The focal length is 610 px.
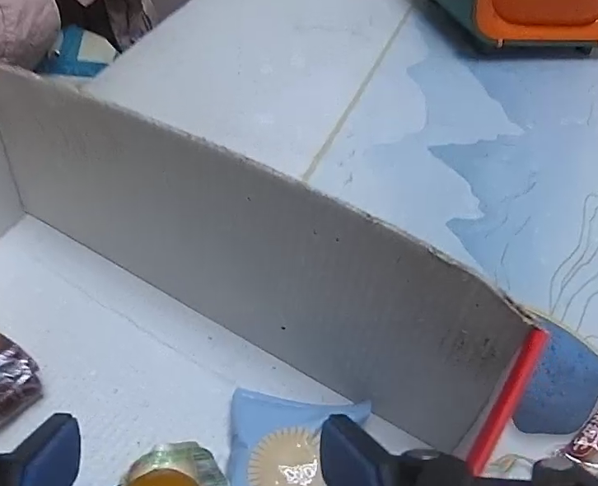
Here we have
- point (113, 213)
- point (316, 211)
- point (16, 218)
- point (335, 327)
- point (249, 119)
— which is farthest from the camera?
point (249, 119)

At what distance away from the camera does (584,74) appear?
1.585ft

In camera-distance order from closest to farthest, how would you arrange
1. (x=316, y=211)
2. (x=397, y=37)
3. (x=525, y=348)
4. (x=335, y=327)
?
1. (x=525, y=348)
2. (x=316, y=211)
3. (x=335, y=327)
4. (x=397, y=37)

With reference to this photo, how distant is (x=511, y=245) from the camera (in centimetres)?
34.7

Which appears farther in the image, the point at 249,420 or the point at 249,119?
the point at 249,119

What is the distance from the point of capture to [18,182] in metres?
0.317

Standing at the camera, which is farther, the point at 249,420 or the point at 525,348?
the point at 249,420

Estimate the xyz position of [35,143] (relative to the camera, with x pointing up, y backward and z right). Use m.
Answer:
(0.051, -0.285, -0.130)

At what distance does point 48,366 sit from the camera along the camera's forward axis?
275 millimetres

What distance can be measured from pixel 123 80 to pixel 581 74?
380 mm

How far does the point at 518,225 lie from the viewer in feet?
1.172

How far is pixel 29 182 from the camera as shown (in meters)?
0.312

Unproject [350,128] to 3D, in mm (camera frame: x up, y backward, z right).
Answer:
(76, -405, 35)

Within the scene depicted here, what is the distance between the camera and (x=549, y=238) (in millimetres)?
352

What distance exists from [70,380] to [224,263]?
0.309 ft

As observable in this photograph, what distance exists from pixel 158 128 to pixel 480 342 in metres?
0.143

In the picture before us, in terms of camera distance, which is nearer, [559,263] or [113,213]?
[113,213]

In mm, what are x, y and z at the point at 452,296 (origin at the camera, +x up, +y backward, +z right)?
(-17, -199, 51)

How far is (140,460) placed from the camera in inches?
9.15

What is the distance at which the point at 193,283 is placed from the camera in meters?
0.286

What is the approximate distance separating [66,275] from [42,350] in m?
0.047

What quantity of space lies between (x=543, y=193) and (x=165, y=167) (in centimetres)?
25.2

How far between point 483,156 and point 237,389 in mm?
234
